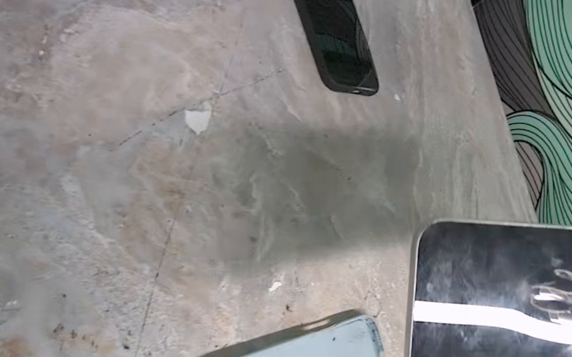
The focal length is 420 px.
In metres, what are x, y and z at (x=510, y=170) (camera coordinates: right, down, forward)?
(0.351, -0.018, 0.621)

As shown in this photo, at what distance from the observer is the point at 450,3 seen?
26.54 inches

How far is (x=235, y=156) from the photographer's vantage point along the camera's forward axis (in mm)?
318

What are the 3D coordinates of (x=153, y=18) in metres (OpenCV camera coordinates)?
(-0.077, -0.091, 0.325)

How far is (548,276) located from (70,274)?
0.747 feet

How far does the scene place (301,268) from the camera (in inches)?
12.25

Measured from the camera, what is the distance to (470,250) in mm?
170

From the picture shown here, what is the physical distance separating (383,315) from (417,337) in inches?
7.04

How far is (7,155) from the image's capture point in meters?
0.243

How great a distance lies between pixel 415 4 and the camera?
1.938 ft

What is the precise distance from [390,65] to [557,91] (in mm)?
400

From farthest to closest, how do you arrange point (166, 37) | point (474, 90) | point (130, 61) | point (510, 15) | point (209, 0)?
point (510, 15)
point (474, 90)
point (209, 0)
point (166, 37)
point (130, 61)

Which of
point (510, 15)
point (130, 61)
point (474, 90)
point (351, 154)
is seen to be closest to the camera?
point (130, 61)

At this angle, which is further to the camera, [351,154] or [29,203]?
[351,154]

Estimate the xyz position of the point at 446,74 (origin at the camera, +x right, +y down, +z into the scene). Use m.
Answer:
(0.221, -0.134, 0.579)

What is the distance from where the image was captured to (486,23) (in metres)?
0.790

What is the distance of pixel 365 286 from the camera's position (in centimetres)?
34.0

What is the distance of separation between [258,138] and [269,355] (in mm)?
147

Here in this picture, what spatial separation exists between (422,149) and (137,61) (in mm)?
292

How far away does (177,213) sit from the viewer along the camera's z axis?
27.7cm

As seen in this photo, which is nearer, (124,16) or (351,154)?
(124,16)

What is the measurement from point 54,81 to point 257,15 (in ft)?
0.553
